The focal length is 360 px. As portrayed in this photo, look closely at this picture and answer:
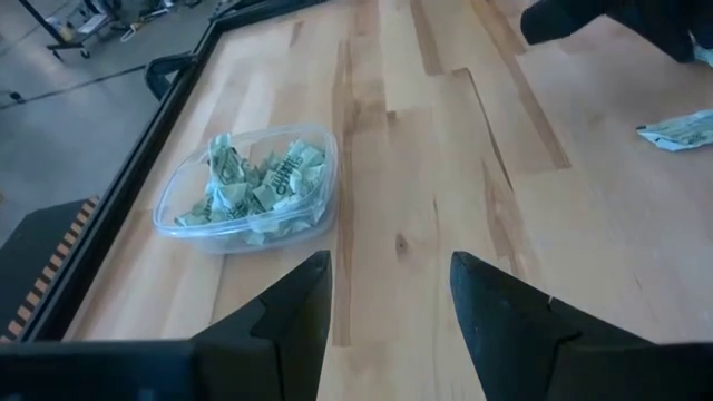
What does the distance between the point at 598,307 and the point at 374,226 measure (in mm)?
147

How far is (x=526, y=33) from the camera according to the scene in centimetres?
28.5

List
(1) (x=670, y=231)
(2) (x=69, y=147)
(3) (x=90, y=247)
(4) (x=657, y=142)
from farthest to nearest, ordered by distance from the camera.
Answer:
(2) (x=69, y=147) → (3) (x=90, y=247) → (4) (x=657, y=142) → (1) (x=670, y=231)

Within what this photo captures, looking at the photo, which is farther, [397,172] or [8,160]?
[8,160]

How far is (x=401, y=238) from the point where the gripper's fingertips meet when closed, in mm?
150

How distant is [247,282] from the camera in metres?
0.270

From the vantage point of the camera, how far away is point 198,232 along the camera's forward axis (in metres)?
0.254

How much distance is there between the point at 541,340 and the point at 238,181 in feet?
0.833

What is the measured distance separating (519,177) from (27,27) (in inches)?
217.14

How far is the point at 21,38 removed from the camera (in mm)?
3961

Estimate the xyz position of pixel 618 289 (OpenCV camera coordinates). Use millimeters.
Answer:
(144, 47, 198)

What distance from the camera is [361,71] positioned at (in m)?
0.412

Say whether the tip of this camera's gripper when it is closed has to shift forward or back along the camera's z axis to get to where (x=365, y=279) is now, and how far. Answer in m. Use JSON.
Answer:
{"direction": "forward", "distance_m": 0.136}

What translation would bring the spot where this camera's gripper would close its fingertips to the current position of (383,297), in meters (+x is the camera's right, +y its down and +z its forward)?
(0.005, 0.042, 0.124)

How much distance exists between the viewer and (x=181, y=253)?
308 millimetres

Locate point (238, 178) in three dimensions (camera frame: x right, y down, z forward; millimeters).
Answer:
(-94, -20, 282)

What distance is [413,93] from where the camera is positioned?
360 millimetres

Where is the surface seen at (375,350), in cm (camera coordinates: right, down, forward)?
(1.0, 8.7, 21.4)

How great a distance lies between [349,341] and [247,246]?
0.366 feet

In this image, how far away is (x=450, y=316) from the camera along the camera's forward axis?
0.702 ft

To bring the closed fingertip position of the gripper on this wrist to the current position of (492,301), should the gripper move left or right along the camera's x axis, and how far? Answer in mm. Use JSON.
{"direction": "right", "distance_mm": 19}

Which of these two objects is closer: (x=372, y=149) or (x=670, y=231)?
(x=670, y=231)

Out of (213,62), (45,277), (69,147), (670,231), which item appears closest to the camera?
(670,231)

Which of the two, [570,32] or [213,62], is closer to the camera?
[570,32]

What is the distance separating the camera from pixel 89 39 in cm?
375.6

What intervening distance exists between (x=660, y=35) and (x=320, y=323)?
0.332 meters

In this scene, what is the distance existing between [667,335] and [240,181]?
0.279 m
